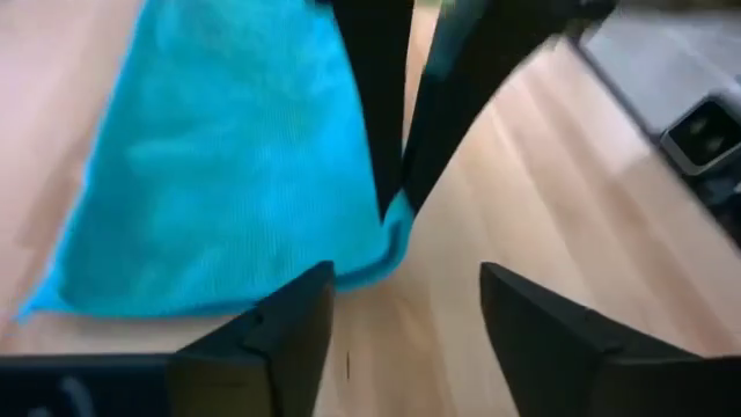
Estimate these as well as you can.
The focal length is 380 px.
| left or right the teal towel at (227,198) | Left |
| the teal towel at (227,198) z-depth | 6 in |
